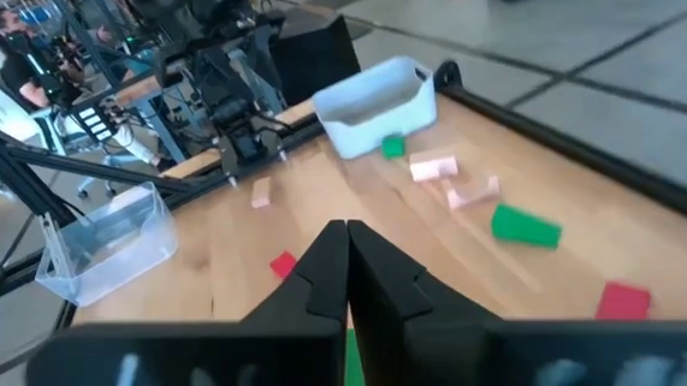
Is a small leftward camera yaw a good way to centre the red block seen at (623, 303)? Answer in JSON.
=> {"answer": "no"}
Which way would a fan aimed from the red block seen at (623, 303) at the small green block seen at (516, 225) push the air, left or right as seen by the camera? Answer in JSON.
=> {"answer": "left"}
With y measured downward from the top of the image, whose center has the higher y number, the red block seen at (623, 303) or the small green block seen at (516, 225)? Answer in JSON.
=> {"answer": "the red block"}
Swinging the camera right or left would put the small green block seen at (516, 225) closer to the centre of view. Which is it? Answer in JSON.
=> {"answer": "right"}
